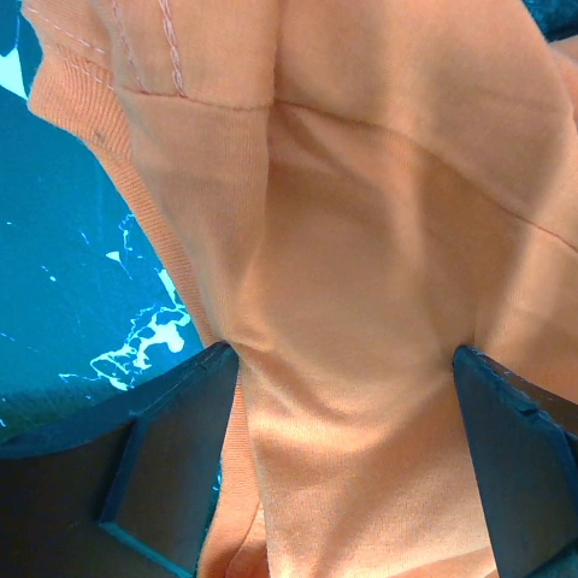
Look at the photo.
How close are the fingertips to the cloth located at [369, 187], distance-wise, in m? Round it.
0.06 m
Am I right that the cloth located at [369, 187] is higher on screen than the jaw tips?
yes
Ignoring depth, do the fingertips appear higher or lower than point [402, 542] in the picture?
higher
